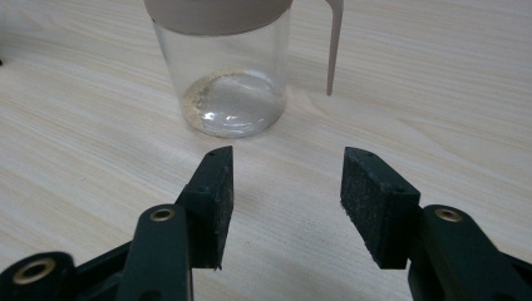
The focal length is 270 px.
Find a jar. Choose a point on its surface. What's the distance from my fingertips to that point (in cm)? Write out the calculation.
Where the fingertips would meet: pixel (287, 166), depth ≈ 11.2 cm
Jar: pixel (226, 69), depth ≈ 14.9 cm
Ahead = object depth − fingertip depth = 14.9 − 11.2 = 3.7 cm
Right of the fingertips ≈ -3.0 cm
Down from the fingertips ≈ -5.1 cm
Total distance = √(ahead² + right² + down²) = √(3.7² + (-3.0)² + (-5.1)²) = 7.0 cm
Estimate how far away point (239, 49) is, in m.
0.14
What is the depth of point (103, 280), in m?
0.06
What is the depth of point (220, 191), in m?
0.08
